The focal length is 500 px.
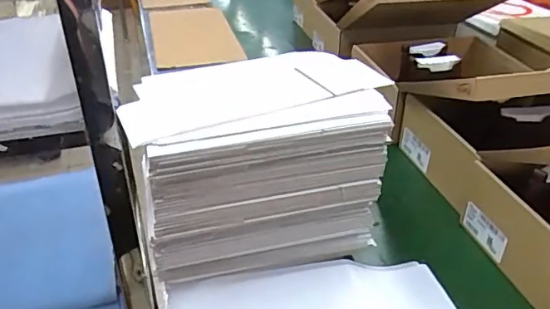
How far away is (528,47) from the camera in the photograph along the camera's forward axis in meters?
1.204

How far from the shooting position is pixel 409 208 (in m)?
0.909

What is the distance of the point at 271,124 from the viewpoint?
61.3 centimetres

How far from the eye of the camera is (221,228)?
634mm

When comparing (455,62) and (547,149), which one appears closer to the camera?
(547,149)

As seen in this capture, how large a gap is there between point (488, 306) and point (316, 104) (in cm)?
40.1

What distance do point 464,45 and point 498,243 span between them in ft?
2.183

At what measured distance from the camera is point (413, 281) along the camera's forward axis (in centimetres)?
72.1

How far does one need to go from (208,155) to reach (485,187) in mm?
684

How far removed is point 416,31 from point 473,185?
54.7 centimetres

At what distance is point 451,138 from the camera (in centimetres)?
103.4

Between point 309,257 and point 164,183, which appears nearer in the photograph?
point 164,183

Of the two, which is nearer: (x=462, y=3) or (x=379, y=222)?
(x=379, y=222)

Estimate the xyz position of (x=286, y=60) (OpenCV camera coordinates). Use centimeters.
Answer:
(1.7, -14.2, 75.4)

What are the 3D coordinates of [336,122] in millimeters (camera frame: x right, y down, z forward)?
(75, -39, 613)

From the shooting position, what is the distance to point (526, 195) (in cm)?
71.2

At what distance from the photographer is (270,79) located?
72.3 centimetres

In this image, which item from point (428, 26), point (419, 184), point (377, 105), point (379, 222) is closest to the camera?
point (377, 105)

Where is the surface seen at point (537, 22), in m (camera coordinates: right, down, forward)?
(0.737, -0.371, 1.381)

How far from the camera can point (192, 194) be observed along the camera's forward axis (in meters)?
0.599

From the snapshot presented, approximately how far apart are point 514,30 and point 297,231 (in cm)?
99.9

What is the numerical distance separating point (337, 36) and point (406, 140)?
54.9 centimetres

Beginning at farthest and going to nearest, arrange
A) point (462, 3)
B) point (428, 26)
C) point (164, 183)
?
1. point (428, 26)
2. point (462, 3)
3. point (164, 183)
